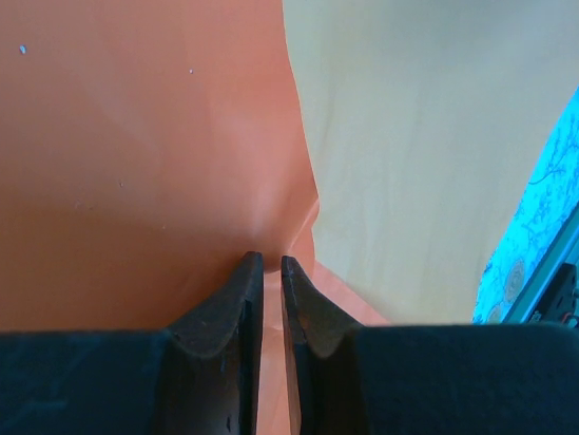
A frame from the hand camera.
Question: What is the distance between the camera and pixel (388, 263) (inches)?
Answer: Close to 8.4 inches.

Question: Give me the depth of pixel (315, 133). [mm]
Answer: 161 millimeters, roughly.

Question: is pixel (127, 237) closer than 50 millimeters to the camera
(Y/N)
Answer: N

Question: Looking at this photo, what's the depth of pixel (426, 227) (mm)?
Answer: It's about 231 millimeters away.

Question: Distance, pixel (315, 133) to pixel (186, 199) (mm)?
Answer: Close to 60 millimeters.

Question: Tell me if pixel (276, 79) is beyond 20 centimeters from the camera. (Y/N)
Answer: N

